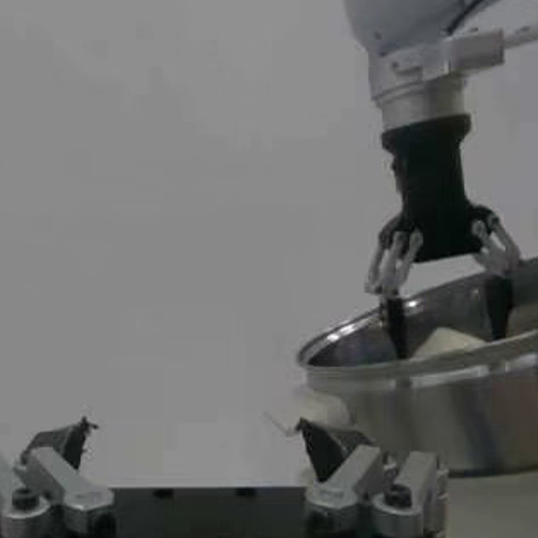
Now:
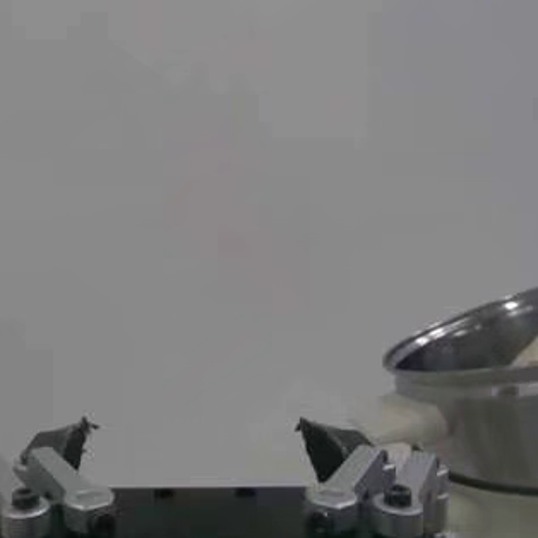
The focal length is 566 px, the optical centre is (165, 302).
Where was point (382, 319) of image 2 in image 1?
[306, 315]
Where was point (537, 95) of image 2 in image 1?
hidden
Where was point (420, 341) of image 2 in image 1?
[331, 338]
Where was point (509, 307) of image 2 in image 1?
[408, 305]
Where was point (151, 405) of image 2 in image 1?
[84, 401]
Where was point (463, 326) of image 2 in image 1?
[368, 323]
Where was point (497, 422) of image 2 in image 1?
[395, 411]
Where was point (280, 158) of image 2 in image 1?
[209, 159]
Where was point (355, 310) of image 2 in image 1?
[280, 307]
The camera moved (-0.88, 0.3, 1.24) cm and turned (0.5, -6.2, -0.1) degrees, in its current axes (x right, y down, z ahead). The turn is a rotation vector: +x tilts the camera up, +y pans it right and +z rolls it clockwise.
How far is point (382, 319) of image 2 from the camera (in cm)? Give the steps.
Match in image 1: (306, 315)
Lens distortion: small
Corrected for the turn = (306, 315) rotated by (-0.5, 6.2, 0.1) degrees = (373, 321)
Disparity in x = 373 − 382 = -9 px, too small to triangulate
Estimated depth ≈ 70.9 cm
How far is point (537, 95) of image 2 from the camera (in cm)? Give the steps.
Match in image 1: hidden, so can't triangulate
Estimated depth ≈ 67.5 cm
